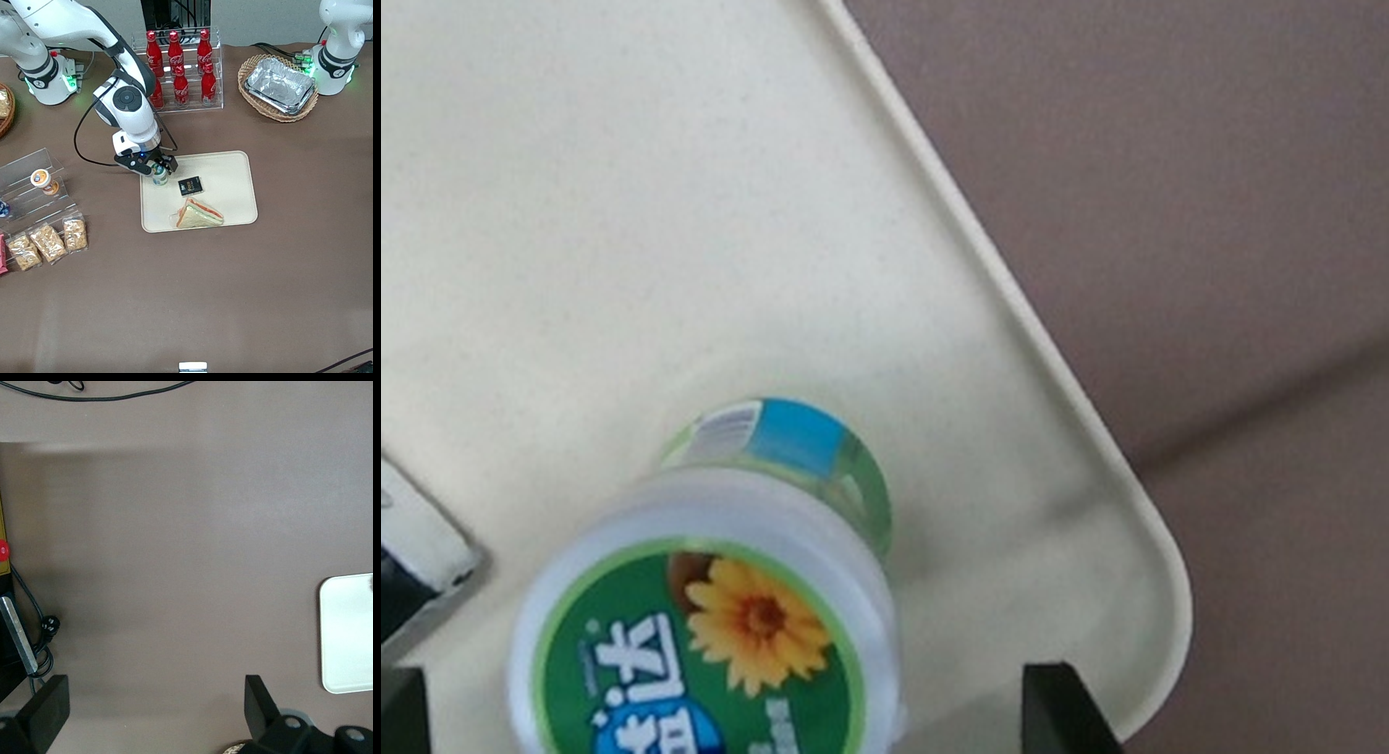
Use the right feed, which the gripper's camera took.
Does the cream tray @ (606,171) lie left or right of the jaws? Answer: To line up with the cream tray @ (606,171), the gripper must shift left.
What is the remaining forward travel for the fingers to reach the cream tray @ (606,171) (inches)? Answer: The fingertips would draw level with the cream tray @ (606,171) after a forward move of 2.6 in.
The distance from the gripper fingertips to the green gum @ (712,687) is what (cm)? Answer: The separation between the fingertips and the green gum @ (712,687) measures 2.0 cm.
